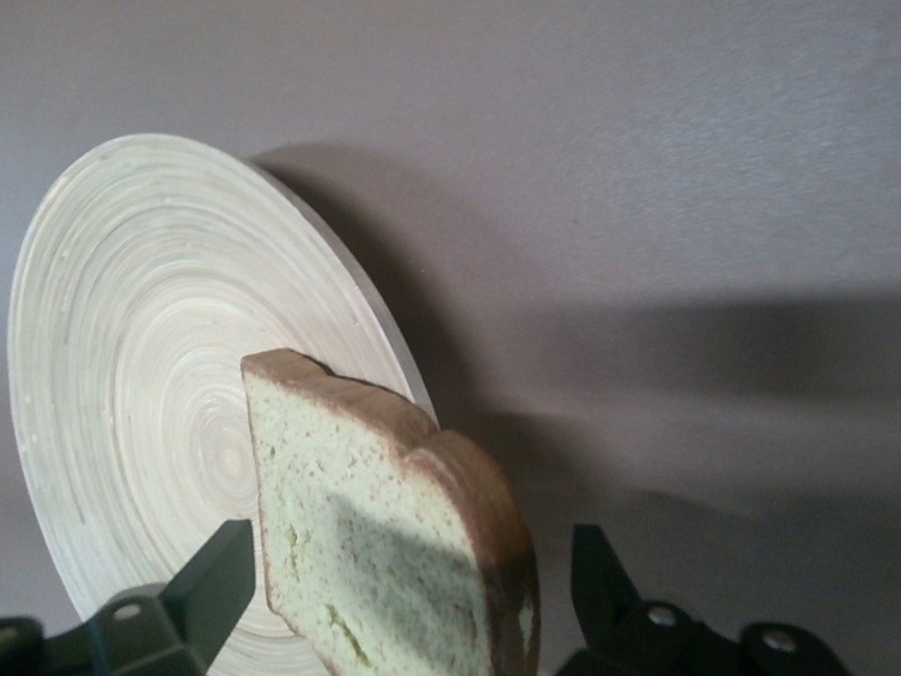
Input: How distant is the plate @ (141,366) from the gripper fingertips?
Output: Roughly 21.4 centimeters.
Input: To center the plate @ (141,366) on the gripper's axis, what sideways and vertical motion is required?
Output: Left 16.0 centimeters / up 2.9 centimeters.
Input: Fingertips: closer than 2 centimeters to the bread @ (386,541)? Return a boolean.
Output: true
